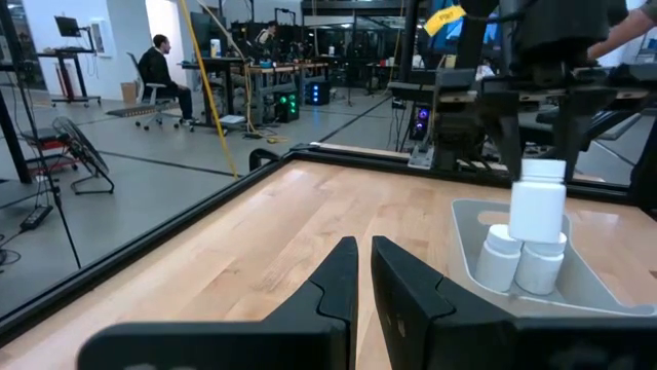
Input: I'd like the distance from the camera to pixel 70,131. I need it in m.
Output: Around 2.524 metres.
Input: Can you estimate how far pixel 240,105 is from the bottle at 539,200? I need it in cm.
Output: It comes to 458.6 centimetres.
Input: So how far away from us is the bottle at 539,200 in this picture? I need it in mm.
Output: Somewhere near 278 millimetres.
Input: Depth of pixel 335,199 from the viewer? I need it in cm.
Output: Estimated at 61.3 centimetres.
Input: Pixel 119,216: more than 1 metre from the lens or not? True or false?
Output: True
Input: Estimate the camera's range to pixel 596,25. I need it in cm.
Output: It's 23.7 centimetres away.
